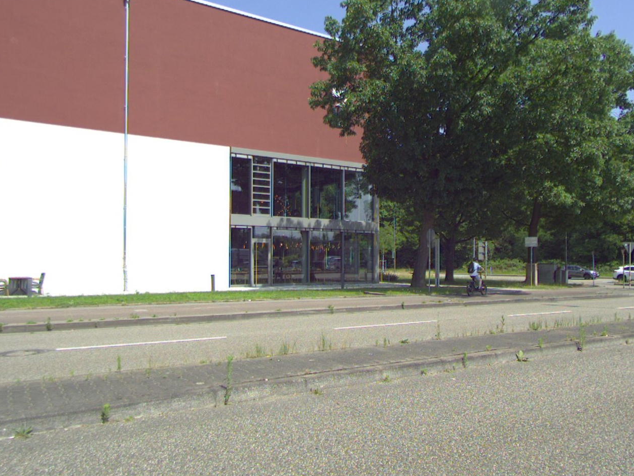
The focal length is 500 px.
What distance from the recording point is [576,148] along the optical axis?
2138cm

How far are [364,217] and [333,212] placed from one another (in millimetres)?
4962

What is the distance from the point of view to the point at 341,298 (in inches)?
696

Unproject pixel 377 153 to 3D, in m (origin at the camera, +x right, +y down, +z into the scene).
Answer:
(2.81, -3.79, 23.41)

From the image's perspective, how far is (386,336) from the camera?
9.24 meters

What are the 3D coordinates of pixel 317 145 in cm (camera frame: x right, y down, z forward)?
(0, -524, 2950)

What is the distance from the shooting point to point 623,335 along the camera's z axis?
28.2ft

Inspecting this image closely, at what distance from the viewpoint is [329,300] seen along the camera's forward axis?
16.6m

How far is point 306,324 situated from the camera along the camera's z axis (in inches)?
448

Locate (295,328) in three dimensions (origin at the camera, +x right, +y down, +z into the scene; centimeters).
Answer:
(-47, 185, 1066)

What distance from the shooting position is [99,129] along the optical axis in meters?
23.0

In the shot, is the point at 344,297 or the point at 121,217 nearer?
the point at 344,297

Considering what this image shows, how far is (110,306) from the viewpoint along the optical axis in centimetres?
1415

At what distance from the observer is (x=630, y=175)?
33.7 meters

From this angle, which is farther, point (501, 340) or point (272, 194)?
point (272, 194)

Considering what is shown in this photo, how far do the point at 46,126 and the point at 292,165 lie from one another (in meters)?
15.4

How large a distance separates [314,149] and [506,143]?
35.6 feet

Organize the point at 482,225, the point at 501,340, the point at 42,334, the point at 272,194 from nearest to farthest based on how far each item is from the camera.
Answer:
the point at 501,340 < the point at 42,334 < the point at 272,194 < the point at 482,225

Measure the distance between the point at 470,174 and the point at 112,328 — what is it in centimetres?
1876

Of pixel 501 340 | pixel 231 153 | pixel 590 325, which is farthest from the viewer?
pixel 231 153

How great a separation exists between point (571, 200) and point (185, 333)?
103 ft

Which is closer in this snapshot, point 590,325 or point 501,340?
point 501,340

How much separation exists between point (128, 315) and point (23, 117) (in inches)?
537
